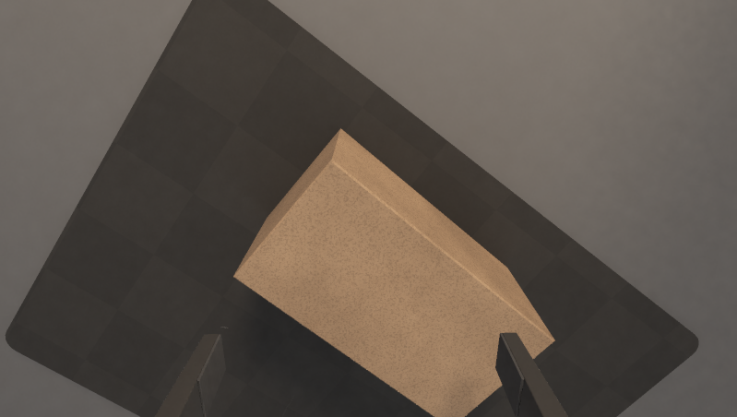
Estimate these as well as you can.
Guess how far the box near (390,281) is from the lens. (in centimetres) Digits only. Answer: 19.3
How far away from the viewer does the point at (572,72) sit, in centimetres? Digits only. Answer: 23.7
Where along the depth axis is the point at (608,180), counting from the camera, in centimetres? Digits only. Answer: 25.7
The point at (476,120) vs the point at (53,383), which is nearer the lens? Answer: point at (476,120)
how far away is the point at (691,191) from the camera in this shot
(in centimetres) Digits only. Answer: 26.0
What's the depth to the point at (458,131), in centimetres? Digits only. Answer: 24.6
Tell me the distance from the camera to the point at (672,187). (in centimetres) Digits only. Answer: 25.9
